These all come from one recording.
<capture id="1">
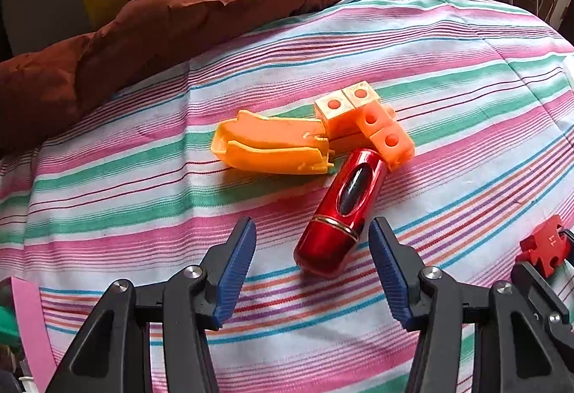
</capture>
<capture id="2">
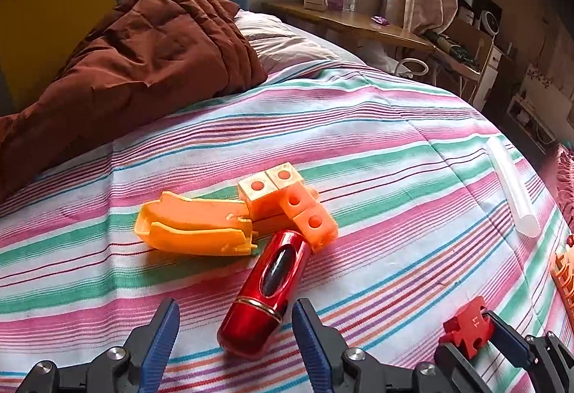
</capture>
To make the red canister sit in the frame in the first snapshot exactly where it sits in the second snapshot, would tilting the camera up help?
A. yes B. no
A
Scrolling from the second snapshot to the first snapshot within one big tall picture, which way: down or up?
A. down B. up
A
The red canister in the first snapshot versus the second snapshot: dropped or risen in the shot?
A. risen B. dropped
A
